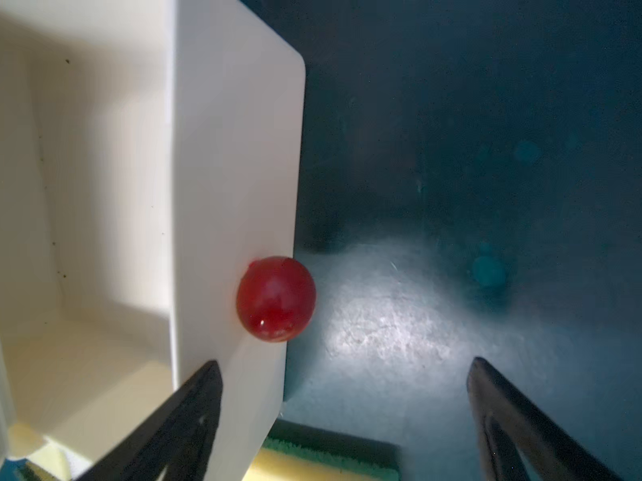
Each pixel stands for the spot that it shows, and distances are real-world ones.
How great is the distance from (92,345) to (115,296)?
33mm

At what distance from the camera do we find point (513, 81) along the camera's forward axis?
0.303ft

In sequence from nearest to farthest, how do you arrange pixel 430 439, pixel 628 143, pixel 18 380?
pixel 628 143
pixel 430 439
pixel 18 380

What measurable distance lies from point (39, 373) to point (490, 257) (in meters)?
0.26

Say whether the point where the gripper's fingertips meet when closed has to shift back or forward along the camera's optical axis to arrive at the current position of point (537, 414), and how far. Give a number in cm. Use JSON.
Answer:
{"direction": "back", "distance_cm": 2.9}

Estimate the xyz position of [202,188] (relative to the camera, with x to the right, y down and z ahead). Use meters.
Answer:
(-0.034, -0.014, 0.080)

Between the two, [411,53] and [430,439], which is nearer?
[411,53]

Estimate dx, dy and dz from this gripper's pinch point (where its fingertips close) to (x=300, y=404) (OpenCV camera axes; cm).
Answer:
(-1.8, 4.3, 6.7)

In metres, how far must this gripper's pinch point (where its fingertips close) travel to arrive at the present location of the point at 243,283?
0.05

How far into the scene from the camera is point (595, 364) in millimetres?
101

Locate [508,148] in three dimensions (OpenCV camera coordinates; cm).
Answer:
(7.2, -3.3, 9.7)

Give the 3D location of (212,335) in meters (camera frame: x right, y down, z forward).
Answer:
(-0.036, 0.029, 0.093)

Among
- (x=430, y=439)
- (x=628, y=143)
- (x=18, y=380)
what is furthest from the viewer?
(x=18, y=380)

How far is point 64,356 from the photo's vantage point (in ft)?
0.61

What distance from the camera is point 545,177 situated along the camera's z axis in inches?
3.74

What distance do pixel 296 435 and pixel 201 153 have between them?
16.2 centimetres

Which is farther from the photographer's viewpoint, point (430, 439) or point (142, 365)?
point (142, 365)

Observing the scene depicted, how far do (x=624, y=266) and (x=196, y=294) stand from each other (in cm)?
14.8

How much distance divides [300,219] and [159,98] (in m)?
0.10

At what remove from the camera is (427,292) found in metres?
0.12

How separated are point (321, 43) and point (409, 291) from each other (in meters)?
0.11

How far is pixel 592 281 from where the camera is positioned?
96 mm

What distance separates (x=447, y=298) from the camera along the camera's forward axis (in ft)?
0.39

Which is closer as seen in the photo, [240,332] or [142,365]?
[240,332]

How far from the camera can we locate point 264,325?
0.319ft

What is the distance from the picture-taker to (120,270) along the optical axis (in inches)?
7.53

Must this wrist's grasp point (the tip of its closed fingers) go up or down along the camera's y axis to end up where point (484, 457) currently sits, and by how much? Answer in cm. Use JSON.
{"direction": "down", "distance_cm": 1.9}
